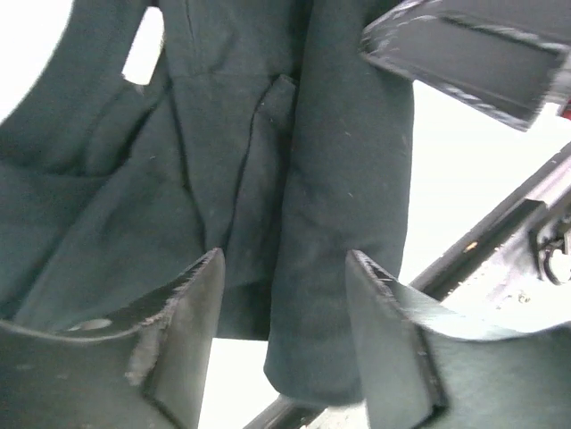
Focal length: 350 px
Question: Tell me the distance between the rolled black cloth @ 339,161 and the surface at 451,250. Answer in centimeters. No need to be exact. Write numbers in words.
Answer: Twenty centimetres.

Question: The surface at 86,293 — depth (centimeters)? No need to be exact. Write numbers in words.
Answer: Fifteen centimetres.

Question: Need depth of the rolled black cloth @ 339,161 from the camera. Answer in centimeters. No need to be exact. Write numbers in words.
Answer: Sixteen centimetres.

Question: Next: depth of the surface at 499,247 minus depth of the surface at 207,243. Answer in centimeters. No need to be exact. Write numbers in words.
Answer: Fifteen centimetres.

Question: From where this photo was taken, how far away is the surface at 32,205 (centimeters)? No need to be exact. Write numbers in words.
Answer: Fourteen centimetres.

Question: Please determine whether the surface at 169,101 is closer to the camera than the surface at 140,397.
Answer: No.

